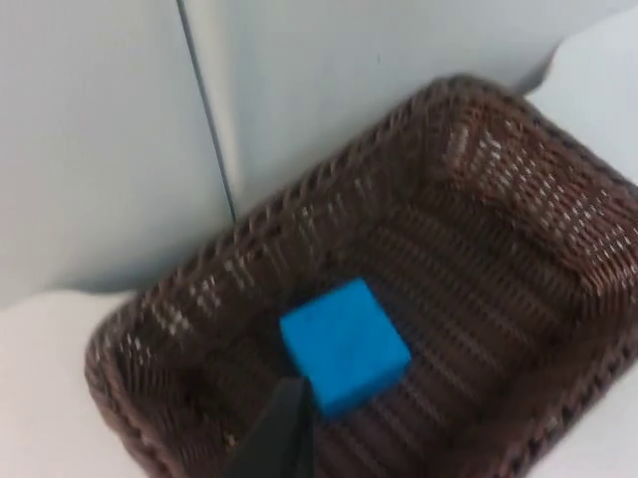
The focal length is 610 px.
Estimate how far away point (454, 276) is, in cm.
38.1
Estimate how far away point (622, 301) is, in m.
0.350
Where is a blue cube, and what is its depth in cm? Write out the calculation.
Location: (342, 341)
Edge pixels: (300, 372), (390, 321)
Span in the image = √((390 − 300)² + (372 − 321)²) = 103 px
True span ≈ 5.2 cm
Depth = focal length × true span / span in the image = 610 × 5.2 / 103 = 30.8 cm
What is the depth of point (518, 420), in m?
0.305
